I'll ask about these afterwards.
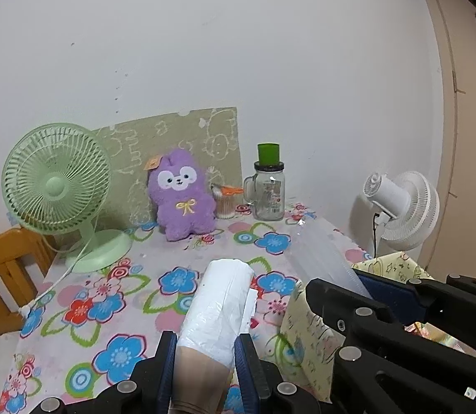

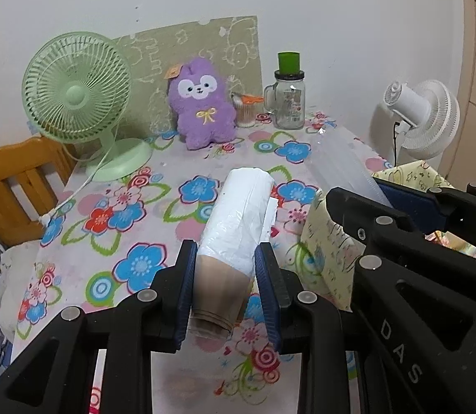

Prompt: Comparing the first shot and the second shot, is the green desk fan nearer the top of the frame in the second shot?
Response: yes

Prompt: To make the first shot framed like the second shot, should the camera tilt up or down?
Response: down

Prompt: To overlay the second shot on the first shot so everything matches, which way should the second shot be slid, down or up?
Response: down

